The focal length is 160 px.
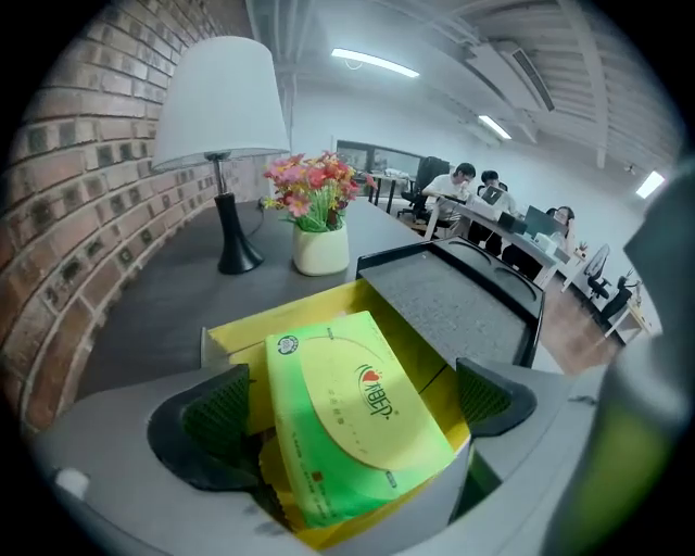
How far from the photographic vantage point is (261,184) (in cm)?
204.6

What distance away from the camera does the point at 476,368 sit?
3.16 inches

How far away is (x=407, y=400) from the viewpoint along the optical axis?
8.6 centimetres

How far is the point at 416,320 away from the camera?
0.477 ft

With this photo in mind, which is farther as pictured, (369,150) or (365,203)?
(369,150)

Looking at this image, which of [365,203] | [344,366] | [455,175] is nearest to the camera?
[344,366]

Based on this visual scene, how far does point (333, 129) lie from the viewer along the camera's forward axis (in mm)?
2521

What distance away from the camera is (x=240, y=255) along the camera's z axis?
0.876 ft

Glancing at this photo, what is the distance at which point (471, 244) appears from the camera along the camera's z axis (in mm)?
273

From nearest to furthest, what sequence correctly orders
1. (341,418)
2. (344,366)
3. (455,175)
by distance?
(341,418), (344,366), (455,175)

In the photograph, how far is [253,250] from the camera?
0.942ft

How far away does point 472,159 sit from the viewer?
3.296m

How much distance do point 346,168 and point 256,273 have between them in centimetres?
23.6

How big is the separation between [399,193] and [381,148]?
3.802 feet

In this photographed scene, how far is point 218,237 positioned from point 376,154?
395.5 cm

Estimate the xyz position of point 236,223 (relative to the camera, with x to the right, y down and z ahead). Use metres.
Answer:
(-0.201, -0.100, 0.248)

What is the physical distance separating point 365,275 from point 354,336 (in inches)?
3.55

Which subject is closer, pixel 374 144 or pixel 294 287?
pixel 294 287

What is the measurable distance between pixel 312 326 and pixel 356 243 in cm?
29.5

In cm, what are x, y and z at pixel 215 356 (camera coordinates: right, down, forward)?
(-12.5, 7.2, 11.9)

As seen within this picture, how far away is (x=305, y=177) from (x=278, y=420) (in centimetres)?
20.6

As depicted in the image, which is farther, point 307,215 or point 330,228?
point 330,228

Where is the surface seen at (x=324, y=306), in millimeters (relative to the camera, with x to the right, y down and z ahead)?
(-31, 33, 194)
